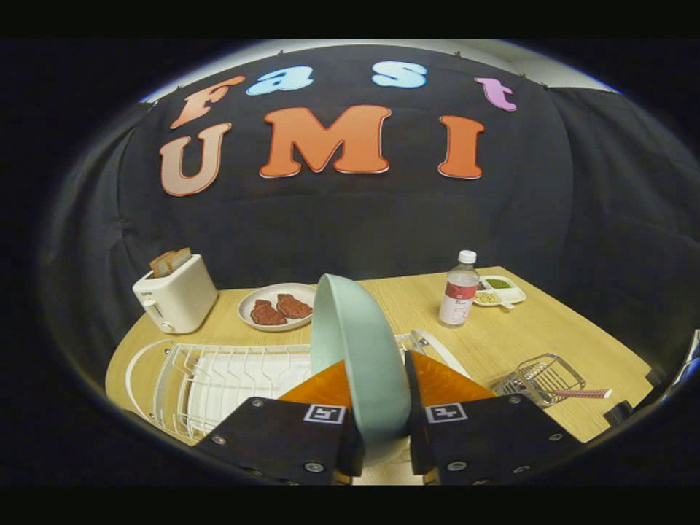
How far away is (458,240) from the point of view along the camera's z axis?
700 millimetres

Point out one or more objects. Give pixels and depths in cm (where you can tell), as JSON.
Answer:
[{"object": "wire basket", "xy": [542, 378]}, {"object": "white dish rack", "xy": [220, 380], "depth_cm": 31.3}, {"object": "spoon", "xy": [581, 394]}, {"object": "table", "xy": [547, 327], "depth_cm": 36.4}, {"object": "pale green plate", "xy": [357, 350], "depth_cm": 9.9}]

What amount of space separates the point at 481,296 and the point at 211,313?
681 mm

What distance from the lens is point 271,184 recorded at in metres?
0.612

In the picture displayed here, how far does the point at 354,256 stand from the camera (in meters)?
0.710

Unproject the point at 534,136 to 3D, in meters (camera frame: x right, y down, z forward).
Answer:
(0.629, -0.533, 0.533)

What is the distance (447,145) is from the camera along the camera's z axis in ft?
1.883

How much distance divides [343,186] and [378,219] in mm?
147

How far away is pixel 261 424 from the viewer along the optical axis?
6.2cm

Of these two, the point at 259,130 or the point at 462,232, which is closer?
the point at 259,130

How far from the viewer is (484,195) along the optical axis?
0.638 m

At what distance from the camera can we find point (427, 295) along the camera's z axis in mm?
575

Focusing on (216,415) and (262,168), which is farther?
(262,168)

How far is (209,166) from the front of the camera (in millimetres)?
573

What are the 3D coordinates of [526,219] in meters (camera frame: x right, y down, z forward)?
(0.620, -0.188, 0.666)

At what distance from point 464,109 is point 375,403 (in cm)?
81.6

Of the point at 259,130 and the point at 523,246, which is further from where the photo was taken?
the point at 523,246

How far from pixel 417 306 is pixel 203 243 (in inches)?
26.79
